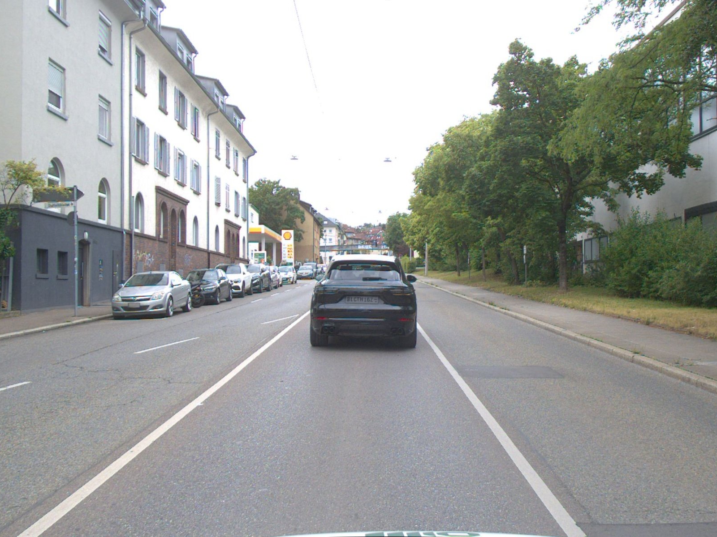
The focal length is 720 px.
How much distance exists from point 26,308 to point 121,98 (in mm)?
11686

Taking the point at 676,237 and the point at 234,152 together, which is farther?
the point at 234,152

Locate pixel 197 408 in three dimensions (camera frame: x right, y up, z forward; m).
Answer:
(-1.71, -1.42, 7.77)

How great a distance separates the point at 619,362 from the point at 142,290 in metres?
15.4

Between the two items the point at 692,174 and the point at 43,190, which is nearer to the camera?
the point at 43,190

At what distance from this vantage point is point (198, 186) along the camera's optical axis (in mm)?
44493

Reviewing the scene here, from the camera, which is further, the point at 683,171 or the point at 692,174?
the point at 692,174

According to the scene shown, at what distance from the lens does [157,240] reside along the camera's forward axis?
35.4m

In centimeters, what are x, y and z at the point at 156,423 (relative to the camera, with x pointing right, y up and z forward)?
(-195, -143, 707)

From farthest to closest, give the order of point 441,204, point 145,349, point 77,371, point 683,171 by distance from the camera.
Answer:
point 441,204 → point 683,171 → point 145,349 → point 77,371

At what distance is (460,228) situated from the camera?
5322 cm

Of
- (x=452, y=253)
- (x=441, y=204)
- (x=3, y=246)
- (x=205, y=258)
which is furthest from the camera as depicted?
(x=452, y=253)

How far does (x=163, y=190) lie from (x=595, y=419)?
31801mm

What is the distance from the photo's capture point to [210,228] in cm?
4748

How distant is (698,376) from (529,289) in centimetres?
2375

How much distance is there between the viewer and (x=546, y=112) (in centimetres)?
2684

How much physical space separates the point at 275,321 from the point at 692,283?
11698 millimetres

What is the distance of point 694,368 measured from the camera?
9.97m

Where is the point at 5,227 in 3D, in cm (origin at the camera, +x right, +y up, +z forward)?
(-1018, 113, 2124)

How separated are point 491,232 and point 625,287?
16059 mm

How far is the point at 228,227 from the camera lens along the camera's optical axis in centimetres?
5317

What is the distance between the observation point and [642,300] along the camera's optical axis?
22328mm

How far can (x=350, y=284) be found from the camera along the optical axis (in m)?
12.4
